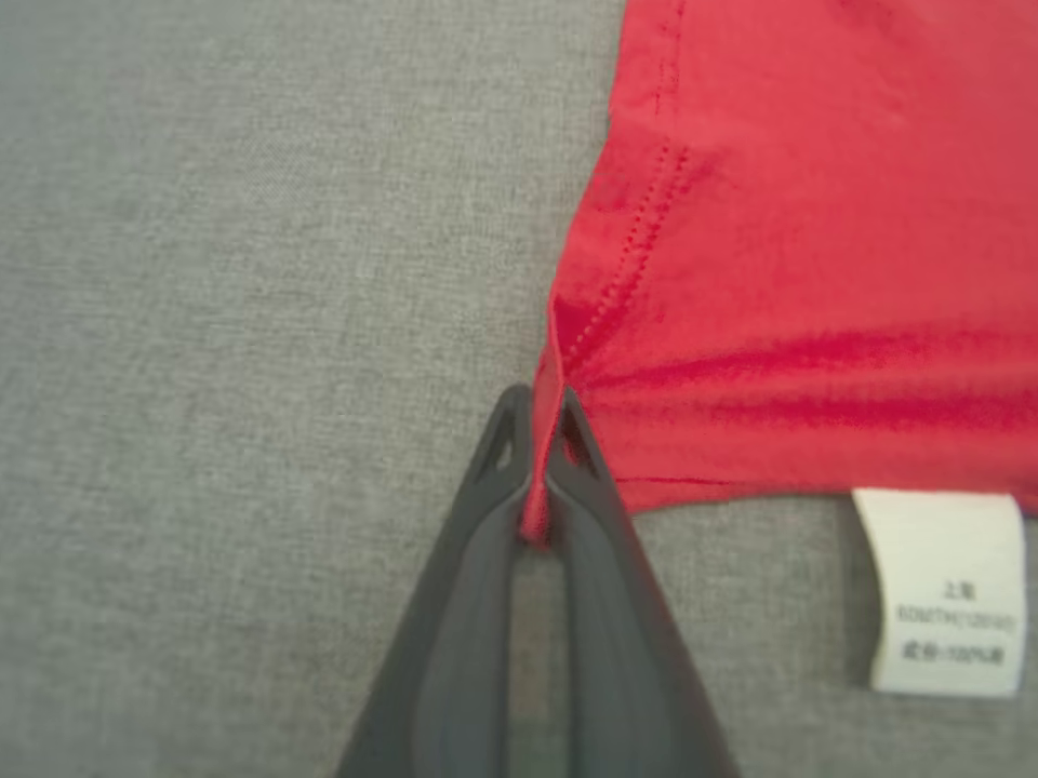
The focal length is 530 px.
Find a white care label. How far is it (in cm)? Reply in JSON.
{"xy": [944, 588], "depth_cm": 8.2}
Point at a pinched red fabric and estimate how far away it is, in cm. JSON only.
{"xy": [536, 474], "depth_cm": 8.4}
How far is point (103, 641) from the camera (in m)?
0.09
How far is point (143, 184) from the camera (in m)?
0.13
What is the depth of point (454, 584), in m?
0.07
